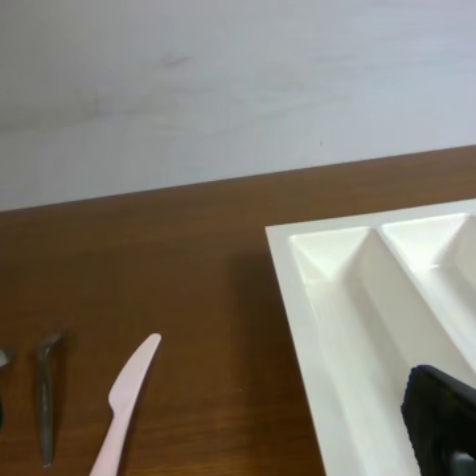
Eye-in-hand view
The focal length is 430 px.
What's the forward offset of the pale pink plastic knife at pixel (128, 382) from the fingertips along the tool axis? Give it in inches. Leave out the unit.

6.6

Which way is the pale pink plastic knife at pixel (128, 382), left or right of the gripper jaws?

left

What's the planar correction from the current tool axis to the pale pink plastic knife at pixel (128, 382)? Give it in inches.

2.2 to the left and 6.4 down

